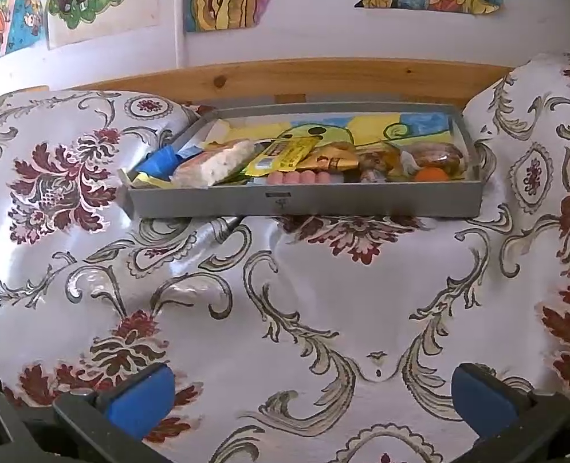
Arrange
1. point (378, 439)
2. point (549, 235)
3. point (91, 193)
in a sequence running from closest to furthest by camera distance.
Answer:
point (378, 439) < point (549, 235) < point (91, 193)

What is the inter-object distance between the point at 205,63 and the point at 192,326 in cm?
52.3

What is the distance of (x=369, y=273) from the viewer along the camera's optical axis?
12.68 inches

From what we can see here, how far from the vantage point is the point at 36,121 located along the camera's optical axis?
1.674ft

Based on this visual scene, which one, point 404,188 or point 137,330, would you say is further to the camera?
point 404,188

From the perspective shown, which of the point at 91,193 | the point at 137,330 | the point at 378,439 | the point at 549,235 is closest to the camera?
the point at 378,439

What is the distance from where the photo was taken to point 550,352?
20.9 centimetres

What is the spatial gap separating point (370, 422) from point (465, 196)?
0.722 ft

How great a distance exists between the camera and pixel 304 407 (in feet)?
0.81

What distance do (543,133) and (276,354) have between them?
1.041 ft

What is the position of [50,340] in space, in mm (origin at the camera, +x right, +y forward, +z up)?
(-203, 319, -89)

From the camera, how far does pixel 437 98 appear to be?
576 millimetres

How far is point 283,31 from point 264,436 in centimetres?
62.1

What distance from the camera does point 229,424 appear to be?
0.751 feet

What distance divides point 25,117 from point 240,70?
0.33 meters

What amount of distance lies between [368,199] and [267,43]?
421 mm

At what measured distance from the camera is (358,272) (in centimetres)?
32.6

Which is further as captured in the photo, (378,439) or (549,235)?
(549,235)

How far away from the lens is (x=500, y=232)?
1.081 ft

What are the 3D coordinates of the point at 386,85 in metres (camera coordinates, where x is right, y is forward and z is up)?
(0.144, 0.588, 0.215)

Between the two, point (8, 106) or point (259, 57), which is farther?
point (259, 57)

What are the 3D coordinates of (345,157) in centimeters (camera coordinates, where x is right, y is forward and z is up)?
(5.9, 41.8, 7.4)

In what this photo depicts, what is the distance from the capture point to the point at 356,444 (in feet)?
0.69
